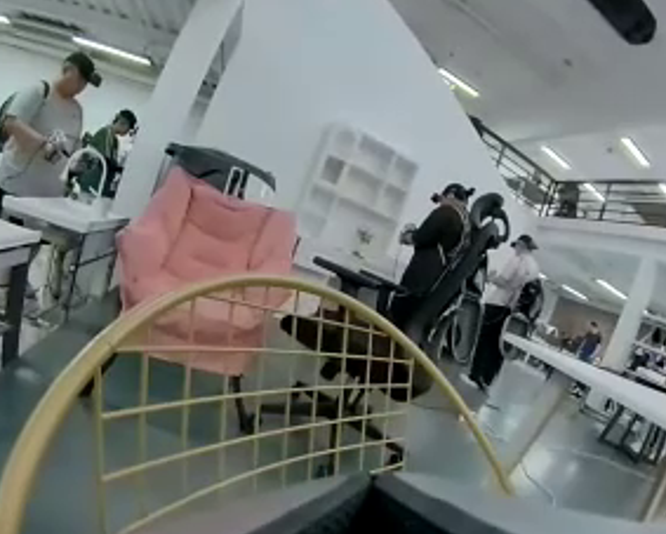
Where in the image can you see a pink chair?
(198, 274)

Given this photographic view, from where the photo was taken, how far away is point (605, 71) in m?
5.24

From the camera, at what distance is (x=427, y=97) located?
12.223 ft

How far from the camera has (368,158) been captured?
139.59 inches

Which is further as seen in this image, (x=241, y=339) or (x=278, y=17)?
(x=278, y=17)

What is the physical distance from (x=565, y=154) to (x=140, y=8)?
8605mm

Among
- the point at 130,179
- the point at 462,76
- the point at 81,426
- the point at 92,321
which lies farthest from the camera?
the point at 462,76

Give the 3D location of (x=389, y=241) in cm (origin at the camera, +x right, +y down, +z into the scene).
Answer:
(60.4, -28.5, 376.4)

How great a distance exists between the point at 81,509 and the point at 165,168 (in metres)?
2.15

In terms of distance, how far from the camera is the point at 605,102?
5.73 m

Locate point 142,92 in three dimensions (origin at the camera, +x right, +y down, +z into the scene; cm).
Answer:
(-283.9, -259.8, 476.2)

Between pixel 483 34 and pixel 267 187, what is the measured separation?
680.2 cm

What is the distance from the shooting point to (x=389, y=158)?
3605mm

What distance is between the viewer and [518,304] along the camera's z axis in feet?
10.63

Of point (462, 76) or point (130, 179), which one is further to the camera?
point (462, 76)

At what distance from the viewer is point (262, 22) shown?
3125mm

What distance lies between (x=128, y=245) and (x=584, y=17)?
291.20 inches

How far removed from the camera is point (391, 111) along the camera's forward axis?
362.4 cm
